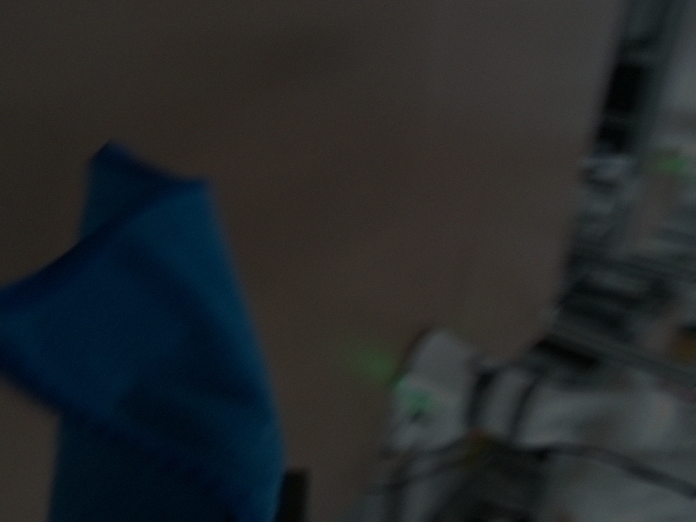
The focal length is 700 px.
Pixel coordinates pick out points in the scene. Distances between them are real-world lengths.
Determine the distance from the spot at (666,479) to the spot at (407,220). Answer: 50.2 cm
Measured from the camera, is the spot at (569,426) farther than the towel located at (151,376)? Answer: yes
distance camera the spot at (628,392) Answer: 99.8 cm
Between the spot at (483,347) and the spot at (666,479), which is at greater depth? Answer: the spot at (483,347)
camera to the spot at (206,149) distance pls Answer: 64.4 cm
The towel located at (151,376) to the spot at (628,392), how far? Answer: 94.1 cm
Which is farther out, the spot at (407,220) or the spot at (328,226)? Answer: the spot at (407,220)
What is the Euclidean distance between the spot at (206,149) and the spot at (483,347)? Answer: 92.7 cm
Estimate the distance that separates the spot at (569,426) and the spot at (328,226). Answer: 49.0 cm
